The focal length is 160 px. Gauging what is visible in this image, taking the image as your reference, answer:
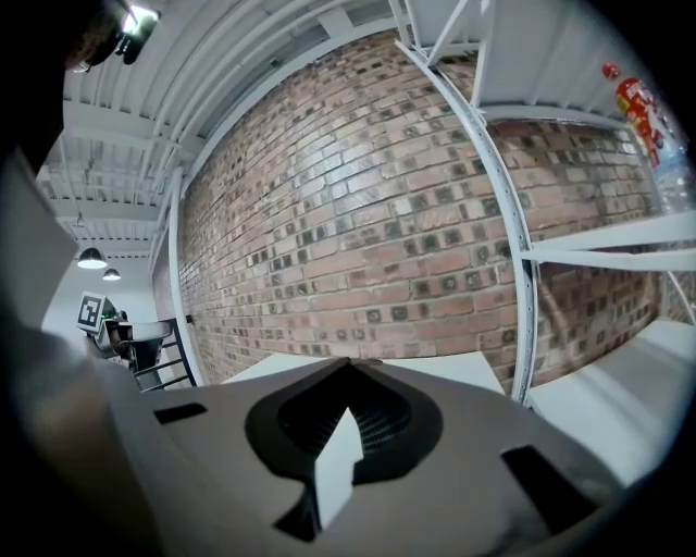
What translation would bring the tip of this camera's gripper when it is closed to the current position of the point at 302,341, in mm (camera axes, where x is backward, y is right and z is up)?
(-517, -177, -217)

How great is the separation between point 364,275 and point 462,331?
0.331 metres

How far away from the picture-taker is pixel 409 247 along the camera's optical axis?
443 millimetres

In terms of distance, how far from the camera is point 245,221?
2.457 feet

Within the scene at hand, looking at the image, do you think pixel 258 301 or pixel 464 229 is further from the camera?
pixel 258 301

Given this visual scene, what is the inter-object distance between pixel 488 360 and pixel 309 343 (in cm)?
61.9

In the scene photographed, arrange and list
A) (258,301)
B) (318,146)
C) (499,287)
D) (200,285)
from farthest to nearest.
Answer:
1. (200,285)
2. (258,301)
3. (318,146)
4. (499,287)

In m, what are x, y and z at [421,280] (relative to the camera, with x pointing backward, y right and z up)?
(-0.434, 0.204, -0.016)

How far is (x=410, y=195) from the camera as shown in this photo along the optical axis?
1.410ft

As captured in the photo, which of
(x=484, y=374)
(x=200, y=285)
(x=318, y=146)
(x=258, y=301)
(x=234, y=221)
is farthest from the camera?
(x=200, y=285)

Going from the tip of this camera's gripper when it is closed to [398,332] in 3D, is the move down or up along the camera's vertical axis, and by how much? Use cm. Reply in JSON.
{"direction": "down", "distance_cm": 12.2}

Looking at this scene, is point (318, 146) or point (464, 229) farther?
point (318, 146)

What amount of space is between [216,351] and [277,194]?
129.6 cm

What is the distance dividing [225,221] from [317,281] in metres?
0.780

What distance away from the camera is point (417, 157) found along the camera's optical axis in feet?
1.345

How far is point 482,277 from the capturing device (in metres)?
0.366

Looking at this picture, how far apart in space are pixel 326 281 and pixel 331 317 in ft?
0.417

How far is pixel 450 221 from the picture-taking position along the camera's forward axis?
39.1 cm

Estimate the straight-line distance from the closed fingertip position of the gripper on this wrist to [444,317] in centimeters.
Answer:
41.7

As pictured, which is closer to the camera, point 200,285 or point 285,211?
point 285,211

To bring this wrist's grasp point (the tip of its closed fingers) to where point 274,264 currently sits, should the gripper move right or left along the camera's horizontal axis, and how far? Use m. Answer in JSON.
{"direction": "left", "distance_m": 0.308}

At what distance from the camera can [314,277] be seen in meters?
0.579

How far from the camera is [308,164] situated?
22.40 inches

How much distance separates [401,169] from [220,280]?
1148mm

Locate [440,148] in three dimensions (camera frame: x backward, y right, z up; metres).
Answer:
(-0.378, 0.276, 0.376)

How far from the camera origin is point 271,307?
0.690 meters

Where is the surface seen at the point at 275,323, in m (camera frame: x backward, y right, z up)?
(-0.686, -0.327, -0.222)
